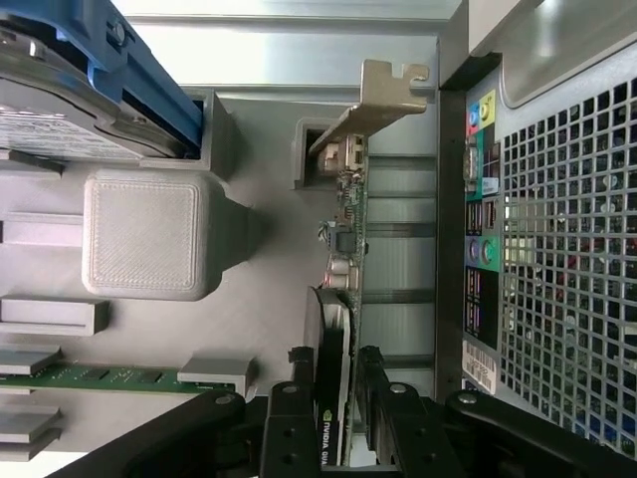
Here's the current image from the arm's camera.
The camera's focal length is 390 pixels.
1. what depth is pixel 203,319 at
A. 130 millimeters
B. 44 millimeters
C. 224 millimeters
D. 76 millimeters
C.
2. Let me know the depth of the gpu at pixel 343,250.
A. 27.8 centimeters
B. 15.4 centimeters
B.
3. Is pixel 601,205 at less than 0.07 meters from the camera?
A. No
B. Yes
A.
